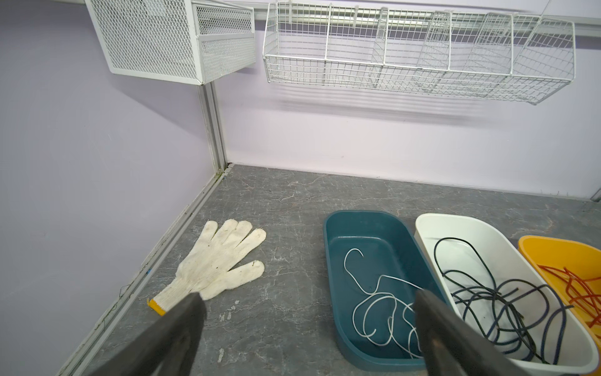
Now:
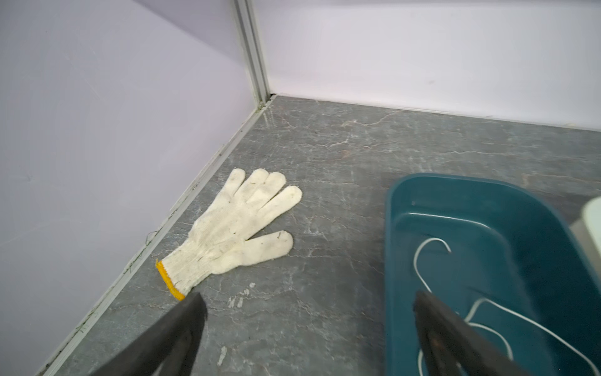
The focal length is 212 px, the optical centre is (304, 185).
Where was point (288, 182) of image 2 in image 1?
[254, 227]
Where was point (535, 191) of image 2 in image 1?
[403, 218]
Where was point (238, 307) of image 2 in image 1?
[228, 319]
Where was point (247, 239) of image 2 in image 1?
[228, 270]
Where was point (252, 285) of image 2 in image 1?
[236, 302]
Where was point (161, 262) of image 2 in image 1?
[153, 300]
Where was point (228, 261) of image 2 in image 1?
[215, 288]
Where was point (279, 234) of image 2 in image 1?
[253, 263]
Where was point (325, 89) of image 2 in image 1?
[273, 160]
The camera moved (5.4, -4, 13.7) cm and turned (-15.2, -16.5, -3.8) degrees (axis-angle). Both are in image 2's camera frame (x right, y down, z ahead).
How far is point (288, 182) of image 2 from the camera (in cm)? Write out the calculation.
Same point in image 1: (254, 227)
Lens distortion: small
Corrected for the turn = (254, 227) rotated by (15.2, 16.5, 3.8) degrees = (316, 168)
Disparity in x = 316 − 288 = 28 px
Pixels from centre = 316 − 304 = 12 px
Depth = (focal length × move right − pixels from centre × move ahead) / disparity = (212 × 5.4 − 12 × 13.7) / 28 = (1144.8 − 164.4) / 28 = 980.4 / 28 = 35.0 cm
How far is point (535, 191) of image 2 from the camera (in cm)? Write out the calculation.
Same point in image 1: (403, 218)
Lens distortion: small
Corrected for the turn = (403, 218) rotated by (15.2, 16.5, 3.8) degrees = (489, 172)
Disparity in x = 489 − 535 = -46 px
Pixels from centre = 489 − 304 = 185 px
Depth = (focal length × move right − pixels from centre × move ahead) / disparity = (212 × 5.4 − 185 × 13.7) / (-46) = (1144.8 − 2534.5) / (-46) = -1389.7 / (-46) = 30.2 cm
